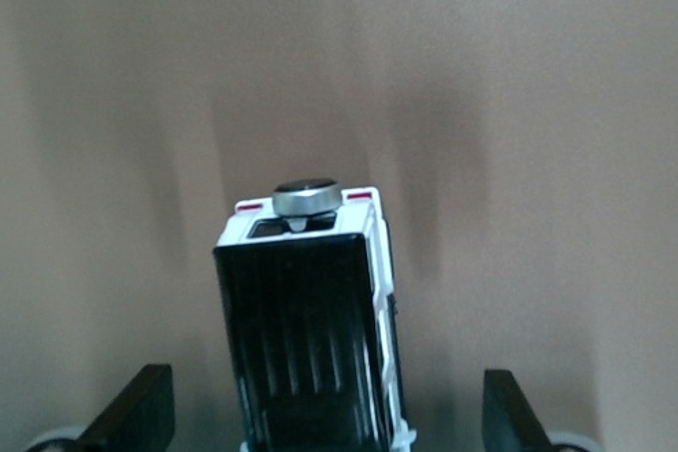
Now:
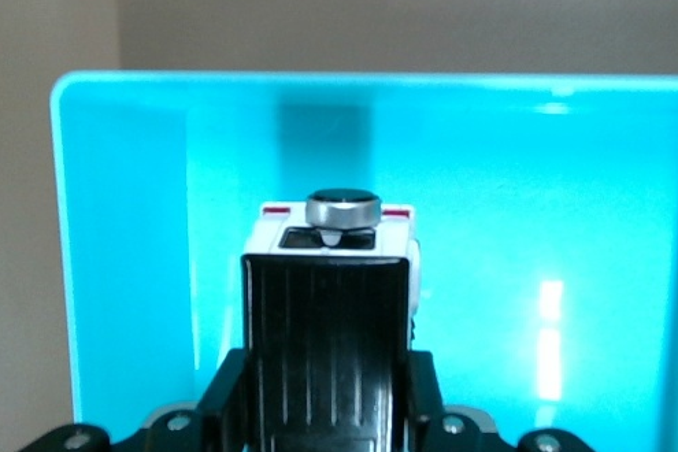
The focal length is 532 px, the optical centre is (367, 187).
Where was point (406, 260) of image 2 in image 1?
moved
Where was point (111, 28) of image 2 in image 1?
out of view
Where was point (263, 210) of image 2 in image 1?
moved
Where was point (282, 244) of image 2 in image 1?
moved
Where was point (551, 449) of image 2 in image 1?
on the gripper
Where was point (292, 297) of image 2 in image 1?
moved
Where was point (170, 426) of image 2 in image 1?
on the gripper
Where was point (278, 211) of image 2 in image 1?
moved
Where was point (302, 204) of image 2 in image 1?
moved
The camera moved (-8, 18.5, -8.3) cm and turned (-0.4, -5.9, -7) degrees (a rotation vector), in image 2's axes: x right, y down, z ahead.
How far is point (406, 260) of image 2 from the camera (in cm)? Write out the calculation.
Match in image 1: it moved, so can't triangulate
Depth ≈ 13.8 cm
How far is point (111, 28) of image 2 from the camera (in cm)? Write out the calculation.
Match in image 1: out of view, so can't triangulate
Depth ≈ 32.3 cm
